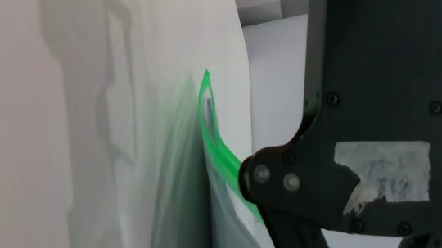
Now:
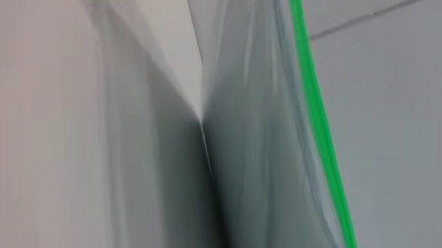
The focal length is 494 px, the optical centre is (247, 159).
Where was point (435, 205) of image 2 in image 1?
out of view
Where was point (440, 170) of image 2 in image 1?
out of view
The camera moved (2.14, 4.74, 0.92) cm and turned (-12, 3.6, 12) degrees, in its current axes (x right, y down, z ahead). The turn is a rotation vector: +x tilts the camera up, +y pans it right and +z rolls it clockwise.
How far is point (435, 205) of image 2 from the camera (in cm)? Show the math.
In image 1: out of view, so can't triangulate
Estimated depth ~ 49.9 cm
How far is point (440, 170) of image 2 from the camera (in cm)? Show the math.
In image 1: out of view, so can't triangulate
Estimated depth ~ 50.3 cm
